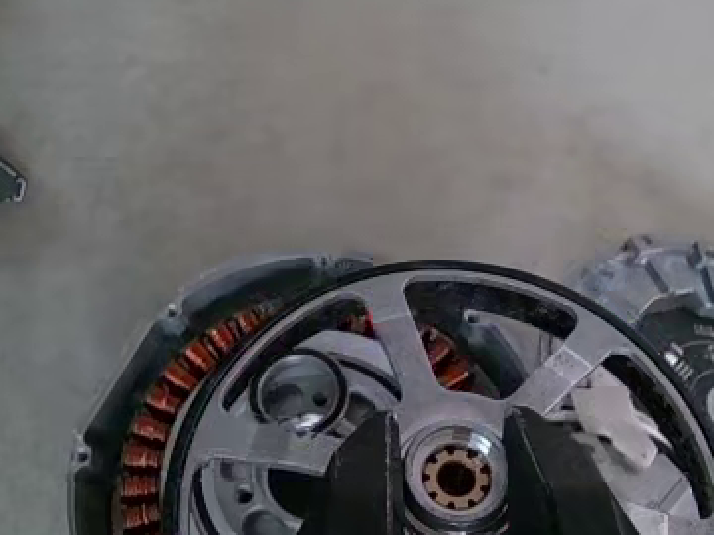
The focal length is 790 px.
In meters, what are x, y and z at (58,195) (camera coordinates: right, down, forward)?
(-0.079, -0.019, 0.209)

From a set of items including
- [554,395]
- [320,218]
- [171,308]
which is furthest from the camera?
[320,218]

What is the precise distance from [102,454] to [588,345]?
0.262 feet

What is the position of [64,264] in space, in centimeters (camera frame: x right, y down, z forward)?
(-7.4, -0.1, 19.9)

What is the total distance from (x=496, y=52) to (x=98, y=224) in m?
0.129

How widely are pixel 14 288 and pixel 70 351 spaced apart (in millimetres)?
24

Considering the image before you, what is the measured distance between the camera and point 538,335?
113mm

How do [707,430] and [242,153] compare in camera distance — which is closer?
[707,430]

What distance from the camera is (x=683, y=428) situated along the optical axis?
105 millimetres

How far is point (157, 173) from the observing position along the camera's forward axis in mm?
211

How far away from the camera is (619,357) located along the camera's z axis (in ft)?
0.351

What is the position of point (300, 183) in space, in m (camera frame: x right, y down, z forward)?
(-0.015, -0.022, 0.209)

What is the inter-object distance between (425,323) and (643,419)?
0.033m

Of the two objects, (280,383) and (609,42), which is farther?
(609,42)

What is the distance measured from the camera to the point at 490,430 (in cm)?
9.4

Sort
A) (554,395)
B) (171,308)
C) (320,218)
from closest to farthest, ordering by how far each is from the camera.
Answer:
(554,395), (171,308), (320,218)

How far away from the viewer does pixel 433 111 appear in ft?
0.754

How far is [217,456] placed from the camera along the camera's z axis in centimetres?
10.1

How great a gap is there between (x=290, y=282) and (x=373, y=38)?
0.132 m

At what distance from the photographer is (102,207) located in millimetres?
207

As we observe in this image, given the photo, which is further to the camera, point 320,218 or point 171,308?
point 320,218

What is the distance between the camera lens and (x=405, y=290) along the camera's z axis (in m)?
0.112

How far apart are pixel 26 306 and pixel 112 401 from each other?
78 mm
